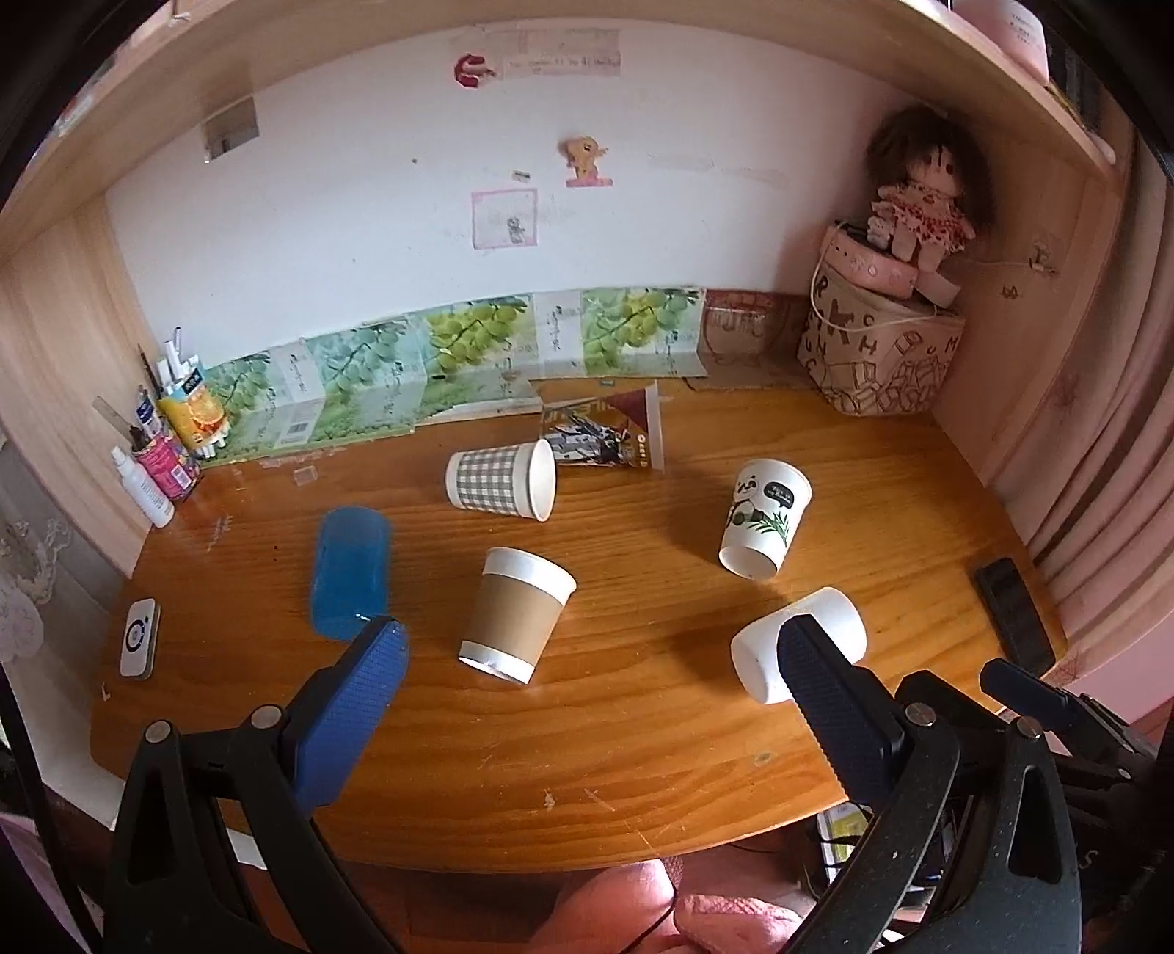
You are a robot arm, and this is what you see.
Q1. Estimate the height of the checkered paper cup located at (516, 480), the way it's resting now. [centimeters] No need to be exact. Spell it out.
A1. seven centimetres

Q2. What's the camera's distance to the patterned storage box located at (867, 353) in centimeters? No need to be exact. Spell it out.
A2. forty-four centimetres

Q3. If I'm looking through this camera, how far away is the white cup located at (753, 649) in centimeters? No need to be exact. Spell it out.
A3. twenty-eight centimetres

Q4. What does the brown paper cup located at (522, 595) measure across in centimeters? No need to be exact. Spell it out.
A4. six centimetres

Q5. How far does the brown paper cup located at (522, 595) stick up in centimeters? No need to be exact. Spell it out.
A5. seven centimetres

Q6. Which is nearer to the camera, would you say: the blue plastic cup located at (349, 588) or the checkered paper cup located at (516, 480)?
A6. the blue plastic cup

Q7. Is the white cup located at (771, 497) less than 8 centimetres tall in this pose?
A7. yes

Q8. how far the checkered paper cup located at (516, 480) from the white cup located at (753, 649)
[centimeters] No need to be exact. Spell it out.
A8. twenty-two centimetres

